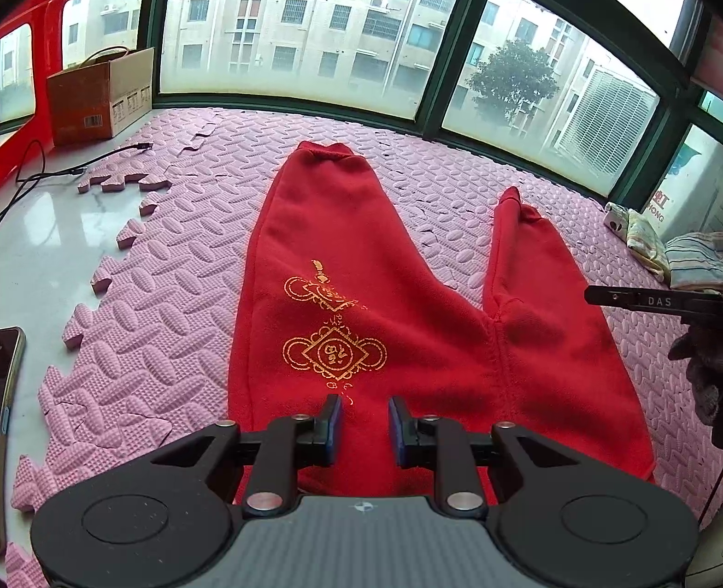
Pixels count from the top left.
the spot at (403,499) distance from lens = 58 millimetres.
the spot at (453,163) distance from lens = 551 millimetres.
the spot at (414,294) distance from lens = 248 millimetres.
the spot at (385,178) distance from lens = 433 millimetres.
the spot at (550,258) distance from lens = 372 millimetres.
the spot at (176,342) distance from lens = 192 millimetres.
